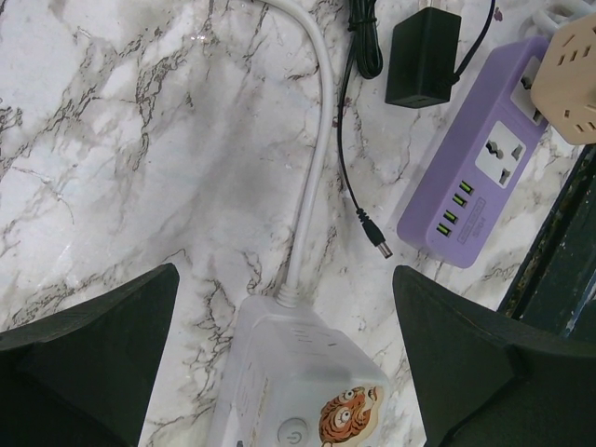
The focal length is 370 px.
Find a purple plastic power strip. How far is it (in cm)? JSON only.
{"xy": [453, 182], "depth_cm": 23.1}
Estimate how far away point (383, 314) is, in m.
0.266
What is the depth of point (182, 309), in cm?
21.6
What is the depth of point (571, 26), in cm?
21.4
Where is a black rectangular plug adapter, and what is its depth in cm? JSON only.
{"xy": [421, 81], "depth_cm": 20.8}
